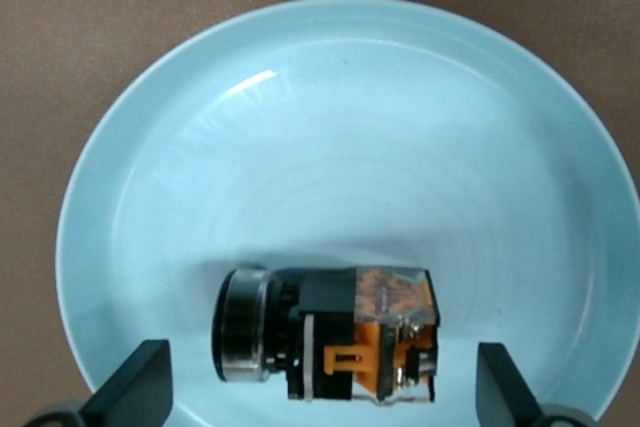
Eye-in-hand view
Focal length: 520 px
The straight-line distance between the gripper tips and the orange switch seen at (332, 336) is two centimetres.
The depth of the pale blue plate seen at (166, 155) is seventeen centimetres.
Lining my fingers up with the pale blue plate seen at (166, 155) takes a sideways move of five centimetres left.
